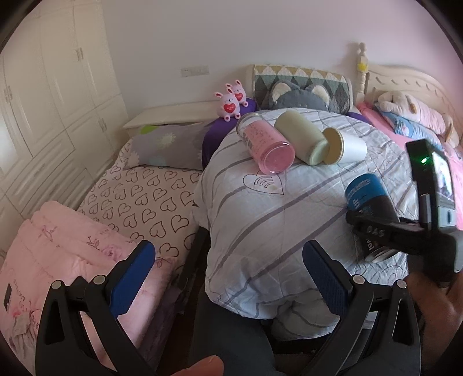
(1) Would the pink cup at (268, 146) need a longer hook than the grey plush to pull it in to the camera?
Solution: no
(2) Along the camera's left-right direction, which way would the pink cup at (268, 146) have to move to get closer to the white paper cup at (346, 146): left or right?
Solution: right
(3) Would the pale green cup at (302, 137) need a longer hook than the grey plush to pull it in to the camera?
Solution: no
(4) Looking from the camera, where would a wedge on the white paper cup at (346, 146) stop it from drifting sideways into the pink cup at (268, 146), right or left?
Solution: left
